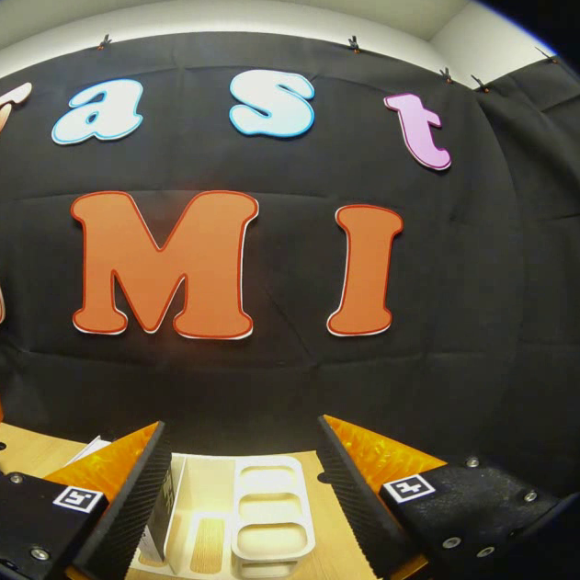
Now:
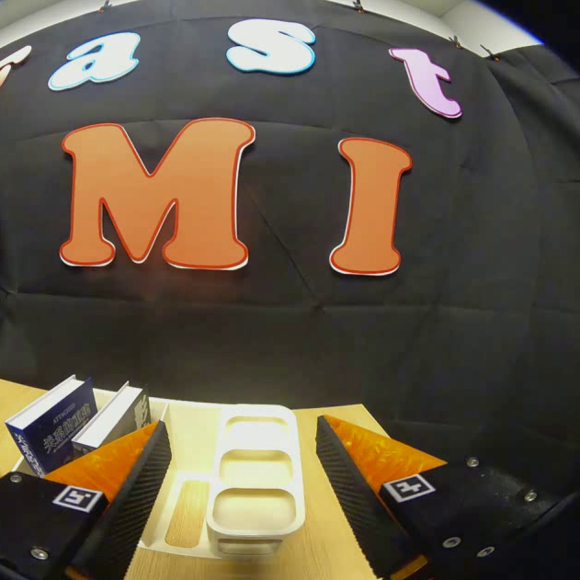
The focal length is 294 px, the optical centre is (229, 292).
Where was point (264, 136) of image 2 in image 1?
[266, 208]
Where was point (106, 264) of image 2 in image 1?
[119, 333]
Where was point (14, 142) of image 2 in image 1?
[20, 199]
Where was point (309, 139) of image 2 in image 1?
[308, 209]
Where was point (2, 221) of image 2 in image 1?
[12, 281]
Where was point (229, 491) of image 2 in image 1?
[248, 527]
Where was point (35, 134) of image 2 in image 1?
[42, 194]
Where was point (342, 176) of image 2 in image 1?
[338, 245]
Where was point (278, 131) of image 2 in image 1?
[280, 202]
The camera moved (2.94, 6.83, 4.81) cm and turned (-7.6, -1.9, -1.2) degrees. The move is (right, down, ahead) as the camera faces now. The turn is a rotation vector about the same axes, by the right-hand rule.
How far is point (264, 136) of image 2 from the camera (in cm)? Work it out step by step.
Same point in image 1: (266, 208)
Lens distortion: too large to triangulate
Depth by eye: about 44.8 cm
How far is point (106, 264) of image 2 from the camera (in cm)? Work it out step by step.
Same point in image 1: (119, 333)
Lens distortion: too large to triangulate
Depth by eye: about 51.7 cm
